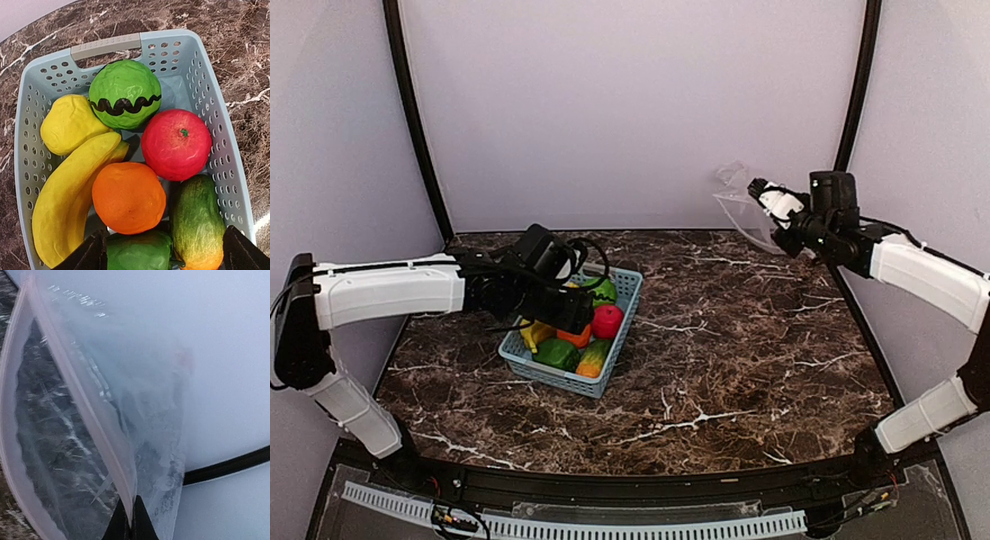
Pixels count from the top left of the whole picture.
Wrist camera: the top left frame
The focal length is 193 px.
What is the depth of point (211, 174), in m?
0.220
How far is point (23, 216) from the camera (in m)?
0.138
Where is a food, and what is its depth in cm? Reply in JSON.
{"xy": [175, 143], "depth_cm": 17.4}
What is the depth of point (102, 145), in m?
0.184
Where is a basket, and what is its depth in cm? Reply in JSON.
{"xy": [225, 140], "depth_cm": 17.6}
